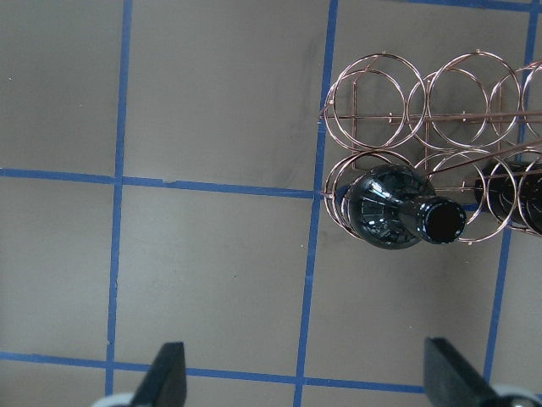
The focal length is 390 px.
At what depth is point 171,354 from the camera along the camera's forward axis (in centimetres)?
13.3

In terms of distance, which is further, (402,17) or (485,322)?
(485,322)

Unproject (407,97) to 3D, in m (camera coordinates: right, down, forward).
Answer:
(0.159, -0.125, 0.471)

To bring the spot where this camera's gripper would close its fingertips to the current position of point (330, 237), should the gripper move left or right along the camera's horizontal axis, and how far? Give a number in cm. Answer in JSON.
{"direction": "right", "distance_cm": 5.7}

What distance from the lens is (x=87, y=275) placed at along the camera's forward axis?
1.618 feet

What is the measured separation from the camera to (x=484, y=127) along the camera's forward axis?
1.545ft

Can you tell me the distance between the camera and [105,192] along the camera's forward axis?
0.483 m

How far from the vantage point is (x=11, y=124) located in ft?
1.564

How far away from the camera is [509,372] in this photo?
1.638 ft

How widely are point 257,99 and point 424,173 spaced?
8.72 inches

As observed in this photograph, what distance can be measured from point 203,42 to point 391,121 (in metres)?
0.244

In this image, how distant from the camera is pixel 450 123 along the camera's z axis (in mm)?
474

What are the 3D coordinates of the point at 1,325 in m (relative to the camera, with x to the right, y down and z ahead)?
(-0.354, 0.160, 0.501)

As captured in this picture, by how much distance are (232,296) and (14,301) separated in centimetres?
27.9

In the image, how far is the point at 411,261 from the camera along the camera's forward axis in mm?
488

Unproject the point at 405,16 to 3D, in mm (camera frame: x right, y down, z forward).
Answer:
(153, -218, 461)

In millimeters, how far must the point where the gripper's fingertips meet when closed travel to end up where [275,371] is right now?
378

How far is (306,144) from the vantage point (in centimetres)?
47.6

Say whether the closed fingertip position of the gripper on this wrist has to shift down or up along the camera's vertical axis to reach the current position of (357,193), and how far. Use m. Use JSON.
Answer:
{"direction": "up", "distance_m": 0.066}

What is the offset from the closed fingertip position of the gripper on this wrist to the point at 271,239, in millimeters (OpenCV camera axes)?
(-16, -12, 327)

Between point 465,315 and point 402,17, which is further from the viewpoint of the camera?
point 465,315

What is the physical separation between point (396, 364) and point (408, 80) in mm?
353

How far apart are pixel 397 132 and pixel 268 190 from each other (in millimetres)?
163

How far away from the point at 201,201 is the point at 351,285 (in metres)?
0.214
